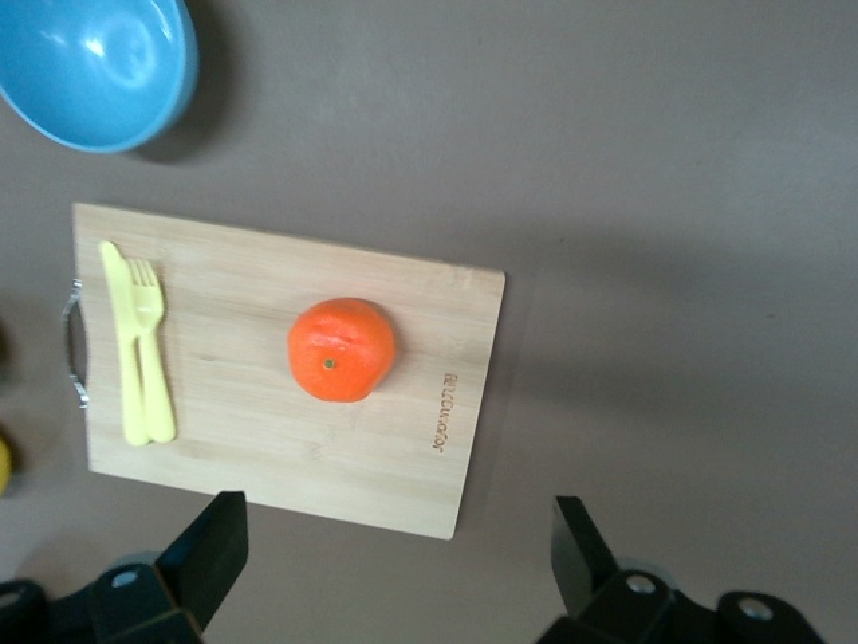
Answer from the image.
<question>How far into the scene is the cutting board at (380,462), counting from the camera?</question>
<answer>Around 44 cm.</answer>
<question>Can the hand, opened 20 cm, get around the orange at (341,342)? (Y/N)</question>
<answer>Y</answer>
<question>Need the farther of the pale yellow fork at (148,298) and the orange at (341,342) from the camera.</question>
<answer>The farther one is the pale yellow fork.</answer>
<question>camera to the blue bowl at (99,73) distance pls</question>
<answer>Around 36 cm.</answer>
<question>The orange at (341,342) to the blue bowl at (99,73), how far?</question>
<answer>Straight line: 25 cm.</answer>
